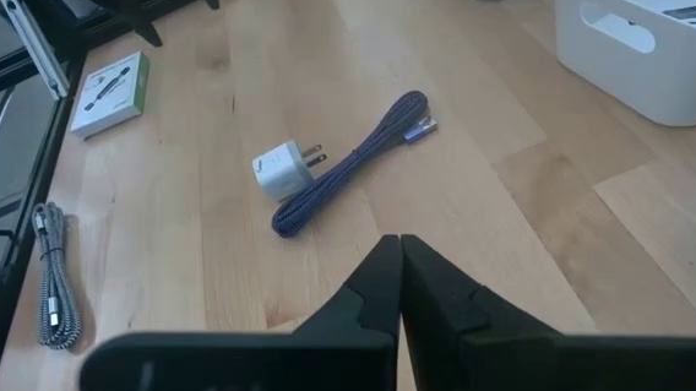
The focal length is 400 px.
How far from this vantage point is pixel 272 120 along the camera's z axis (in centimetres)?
39.2

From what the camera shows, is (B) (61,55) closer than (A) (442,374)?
No

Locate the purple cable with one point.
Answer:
[354, 161]

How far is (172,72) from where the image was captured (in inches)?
19.88

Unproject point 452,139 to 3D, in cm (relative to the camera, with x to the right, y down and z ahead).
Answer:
(8.3, -4.5, 31.2)

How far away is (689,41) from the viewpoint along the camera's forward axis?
21.2 centimetres

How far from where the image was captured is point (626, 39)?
25.8cm

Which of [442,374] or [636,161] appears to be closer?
[442,374]

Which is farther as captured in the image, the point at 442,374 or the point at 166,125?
the point at 166,125

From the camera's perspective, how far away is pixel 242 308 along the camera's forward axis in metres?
0.28

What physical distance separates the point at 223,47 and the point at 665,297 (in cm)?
50.3

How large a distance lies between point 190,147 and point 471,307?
0.39 meters

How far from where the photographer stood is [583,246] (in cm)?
23.5

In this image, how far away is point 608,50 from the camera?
268mm

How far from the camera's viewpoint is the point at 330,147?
1.140ft

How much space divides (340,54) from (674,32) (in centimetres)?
28.5

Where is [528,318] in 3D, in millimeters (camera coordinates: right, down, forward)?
(29, 20, 63)

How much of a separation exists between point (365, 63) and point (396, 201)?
0.569 feet
